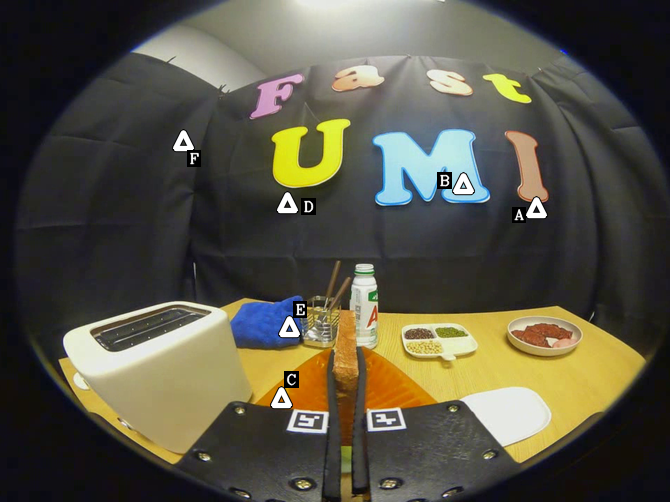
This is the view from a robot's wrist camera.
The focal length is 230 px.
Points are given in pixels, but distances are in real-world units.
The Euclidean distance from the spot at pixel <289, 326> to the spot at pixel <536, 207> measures 80.8 centimetres.
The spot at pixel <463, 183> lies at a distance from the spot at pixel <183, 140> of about 120.4 centimetres.
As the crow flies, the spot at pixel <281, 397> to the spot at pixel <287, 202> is 74.1 centimetres.
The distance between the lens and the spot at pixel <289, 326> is 44.0 centimetres.
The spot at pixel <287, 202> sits 75.8 centimetres from the camera.
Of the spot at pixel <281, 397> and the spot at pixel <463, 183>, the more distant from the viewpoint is the spot at pixel <463, 183>.
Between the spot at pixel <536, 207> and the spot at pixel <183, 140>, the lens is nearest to the spot at pixel <536, 207>.
